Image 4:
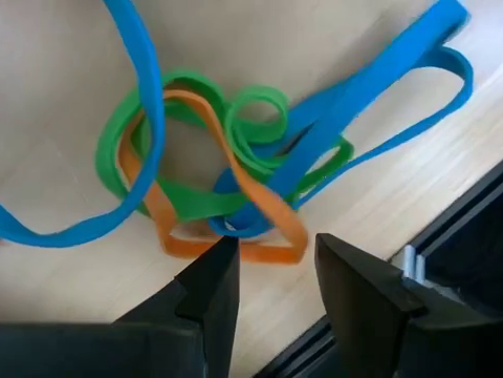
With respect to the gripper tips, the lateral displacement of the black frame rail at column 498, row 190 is 3.9 inches right.
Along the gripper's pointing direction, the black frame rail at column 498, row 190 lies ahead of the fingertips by 1.5 inches.
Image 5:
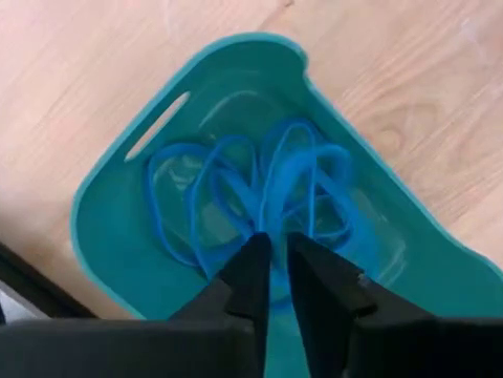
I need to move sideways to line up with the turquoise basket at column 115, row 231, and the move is 2.4 inches left.
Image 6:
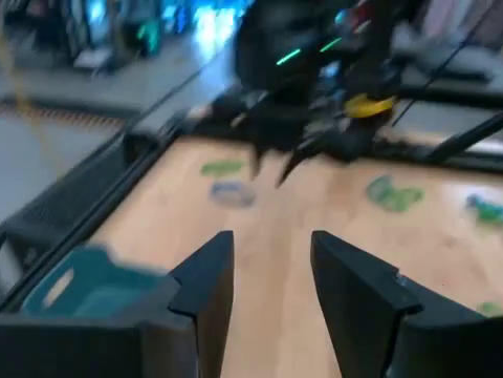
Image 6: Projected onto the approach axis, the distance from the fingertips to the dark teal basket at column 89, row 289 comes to 7.6 inches.
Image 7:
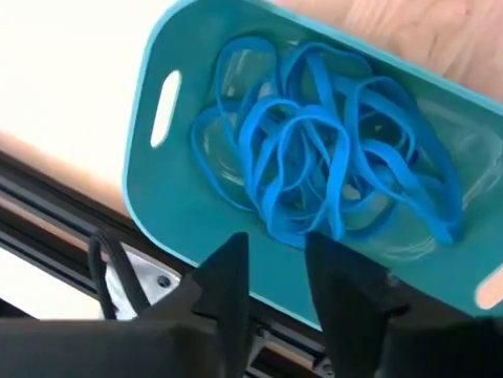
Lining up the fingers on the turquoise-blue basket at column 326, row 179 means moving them 1.0 inches right and 0.4 inches up.
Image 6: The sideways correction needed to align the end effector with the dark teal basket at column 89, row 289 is 6.6 inches left.
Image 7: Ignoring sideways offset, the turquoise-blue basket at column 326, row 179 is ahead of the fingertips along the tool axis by 1.8 inches.
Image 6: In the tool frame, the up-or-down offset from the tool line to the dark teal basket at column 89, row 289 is 6.1 inches down.
